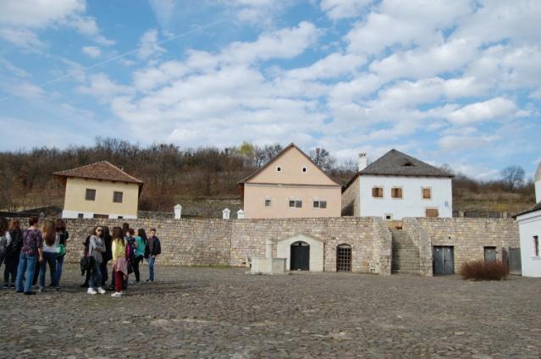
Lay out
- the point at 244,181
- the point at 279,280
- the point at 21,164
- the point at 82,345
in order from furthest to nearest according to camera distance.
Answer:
the point at 21,164
the point at 244,181
the point at 279,280
the point at 82,345

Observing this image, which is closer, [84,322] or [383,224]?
[84,322]

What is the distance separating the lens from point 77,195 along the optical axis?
41.9m

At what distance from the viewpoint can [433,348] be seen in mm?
6297

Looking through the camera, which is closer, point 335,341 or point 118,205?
point 335,341

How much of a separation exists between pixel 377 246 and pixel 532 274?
26.2 feet

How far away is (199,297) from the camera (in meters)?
10.9

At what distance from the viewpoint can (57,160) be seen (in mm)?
77625

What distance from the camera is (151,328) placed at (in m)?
7.01

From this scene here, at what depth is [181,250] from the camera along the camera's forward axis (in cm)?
3016

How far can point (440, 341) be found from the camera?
673cm

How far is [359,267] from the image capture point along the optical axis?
2845cm

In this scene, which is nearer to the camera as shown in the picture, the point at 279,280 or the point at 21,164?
the point at 279,280

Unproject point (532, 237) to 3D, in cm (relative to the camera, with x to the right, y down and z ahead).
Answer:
(1294, 287, 2338)

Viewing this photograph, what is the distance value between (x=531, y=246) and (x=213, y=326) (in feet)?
69.4

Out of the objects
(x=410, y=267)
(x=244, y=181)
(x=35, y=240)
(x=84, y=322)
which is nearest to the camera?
(x=84, y=322)

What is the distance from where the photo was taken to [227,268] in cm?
2748

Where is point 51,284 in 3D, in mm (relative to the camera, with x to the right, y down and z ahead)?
(-5367, 2559, 11570)

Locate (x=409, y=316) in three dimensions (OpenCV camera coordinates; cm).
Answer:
(268, 264, 913)

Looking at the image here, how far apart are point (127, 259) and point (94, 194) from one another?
32.2m

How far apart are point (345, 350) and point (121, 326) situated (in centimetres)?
336

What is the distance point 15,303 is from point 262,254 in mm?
21586

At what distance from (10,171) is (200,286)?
67.0 meters
